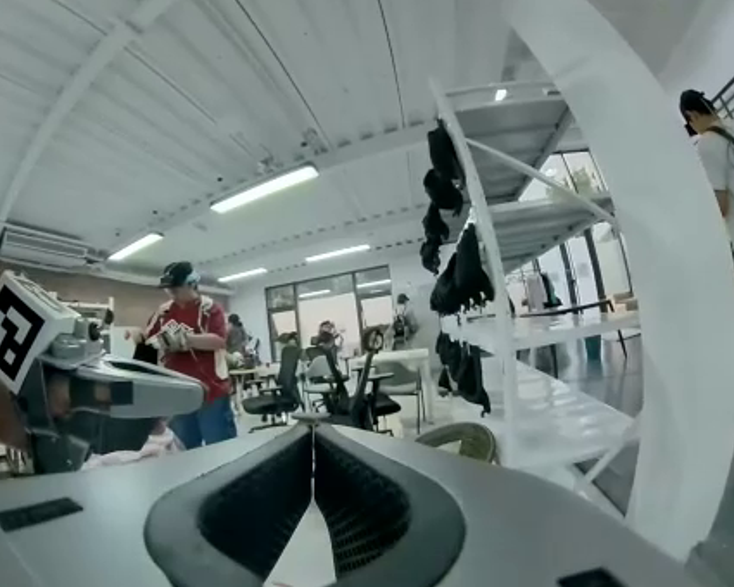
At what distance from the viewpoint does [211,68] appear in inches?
46.05

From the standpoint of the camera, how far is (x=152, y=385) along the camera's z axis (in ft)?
0.493

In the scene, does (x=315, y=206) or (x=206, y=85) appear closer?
(x=206, y=85)

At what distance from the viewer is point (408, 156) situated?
2525 millimetres

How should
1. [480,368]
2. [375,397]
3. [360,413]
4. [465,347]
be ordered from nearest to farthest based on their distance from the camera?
[480,368]
[465,347]
[360,413]
[375,397]

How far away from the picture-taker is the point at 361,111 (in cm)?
188.4

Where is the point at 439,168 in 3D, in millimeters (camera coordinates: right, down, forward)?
(266, -439, 879)

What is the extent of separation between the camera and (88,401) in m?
0.115

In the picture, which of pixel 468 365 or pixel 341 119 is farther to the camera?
pixel 341 119

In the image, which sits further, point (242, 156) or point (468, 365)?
point (242, 156)

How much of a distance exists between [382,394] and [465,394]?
1.322 metres

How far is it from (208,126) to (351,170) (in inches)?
57.37

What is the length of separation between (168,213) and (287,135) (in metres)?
1.839

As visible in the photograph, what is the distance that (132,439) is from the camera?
141 mm

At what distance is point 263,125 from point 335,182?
3.562 feet

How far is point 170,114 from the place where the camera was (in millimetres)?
1370

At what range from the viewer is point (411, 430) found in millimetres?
2344

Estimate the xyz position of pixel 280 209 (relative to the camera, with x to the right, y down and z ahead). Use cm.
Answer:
(-107.0, -106.9, 308.6)

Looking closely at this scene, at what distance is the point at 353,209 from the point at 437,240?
199.0 centimetres

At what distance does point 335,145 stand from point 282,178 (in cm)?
60.4

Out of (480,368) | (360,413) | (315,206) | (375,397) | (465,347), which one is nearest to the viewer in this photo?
(480,368)

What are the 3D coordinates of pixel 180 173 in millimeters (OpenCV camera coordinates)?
(-1762, -1185, 1995)

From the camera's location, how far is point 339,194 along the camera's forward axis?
9.881ft
